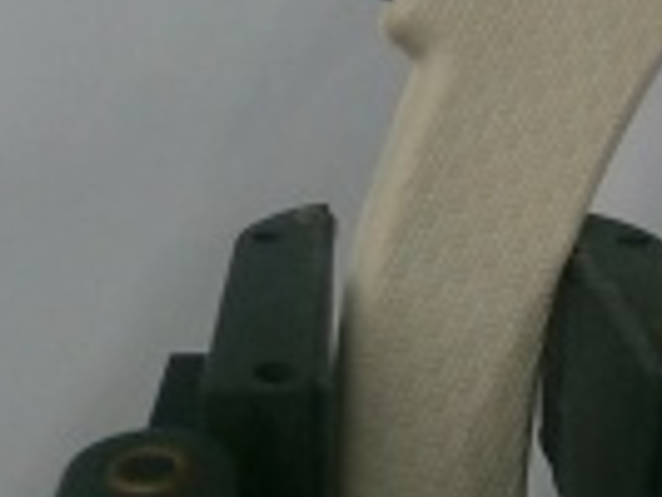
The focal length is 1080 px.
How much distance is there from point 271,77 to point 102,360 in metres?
0.055

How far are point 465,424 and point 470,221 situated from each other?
1.7 cm

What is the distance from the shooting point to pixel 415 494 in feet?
0.297

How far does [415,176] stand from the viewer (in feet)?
0.300

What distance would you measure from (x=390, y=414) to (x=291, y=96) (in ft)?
0.326

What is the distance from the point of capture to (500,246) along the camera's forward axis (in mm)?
92

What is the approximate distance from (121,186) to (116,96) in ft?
0.058

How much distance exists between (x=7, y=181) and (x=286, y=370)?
0.381 ft

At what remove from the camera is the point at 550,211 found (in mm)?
93

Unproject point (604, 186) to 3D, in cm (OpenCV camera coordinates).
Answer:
(4.3, -1.0, 16.7)

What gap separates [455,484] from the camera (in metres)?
0.091

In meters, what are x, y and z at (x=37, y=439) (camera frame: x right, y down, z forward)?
(-0.044, 0.029, 0.164)

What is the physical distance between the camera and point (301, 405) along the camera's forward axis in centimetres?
7.8

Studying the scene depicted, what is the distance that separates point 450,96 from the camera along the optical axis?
0.091 metres

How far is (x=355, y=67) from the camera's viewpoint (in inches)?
7.16

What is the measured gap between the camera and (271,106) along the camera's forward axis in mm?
181

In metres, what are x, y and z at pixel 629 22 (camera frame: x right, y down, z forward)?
(0.026, -0.020, 0.092)
